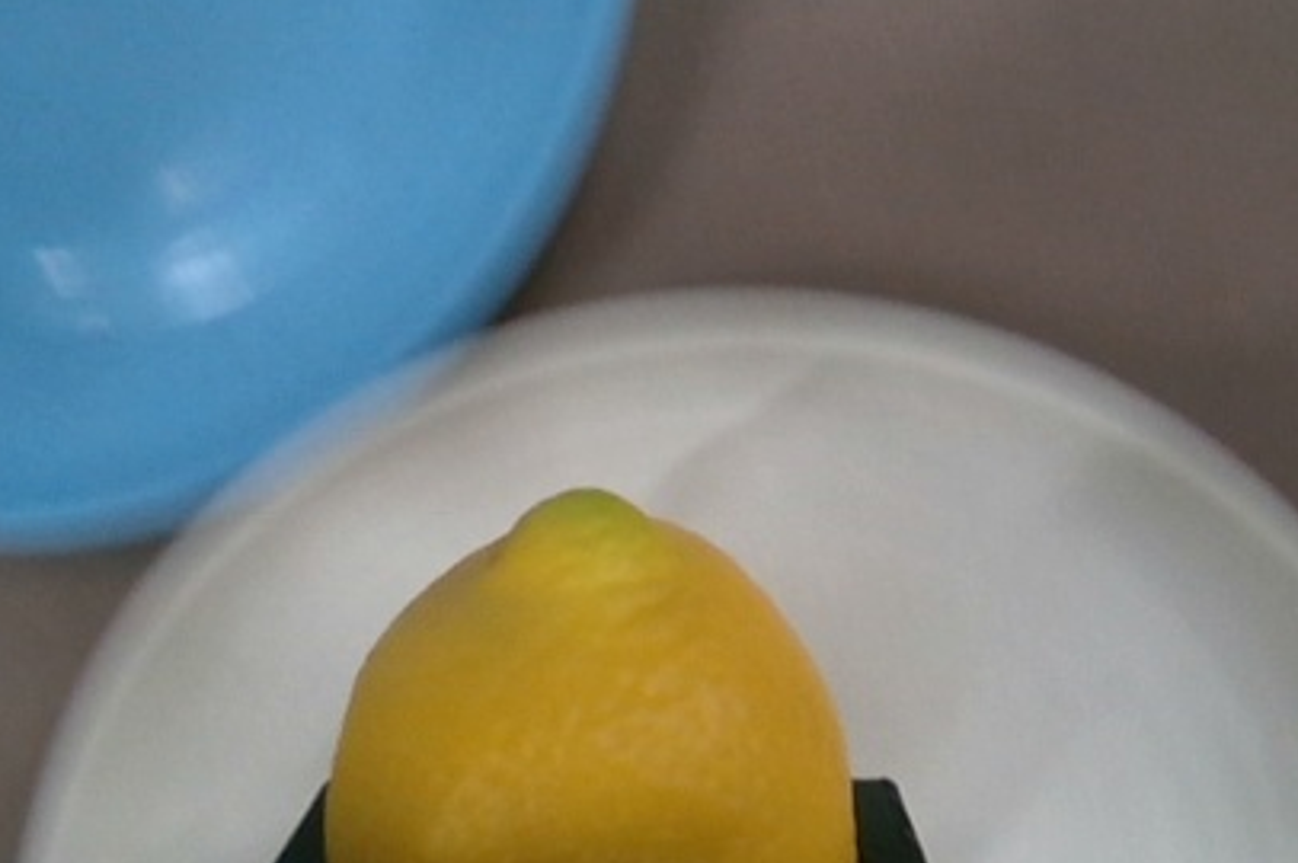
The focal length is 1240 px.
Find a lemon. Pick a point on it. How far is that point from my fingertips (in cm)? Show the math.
Where the fingertips would meet: pixel (610, 832), depth ≈ 16.4 cm
Lemon: pixel (596, 816), depth ≈ 11.6 cm
Ahead = object depth - fingertip depth = 11.6 - 16.4 = -4.8 cm
Right of the fingertips ≈ 0.2 cm
Down from the fingertips ≈ -1.9 cm
Straight-line distance = √(ahead² + right² + down²) = √((-4.8)² + 0.2² + (-1.9)²) = 5.2 cm
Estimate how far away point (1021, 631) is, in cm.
19.2
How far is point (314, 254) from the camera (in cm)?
19.9
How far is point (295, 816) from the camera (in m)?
0.21
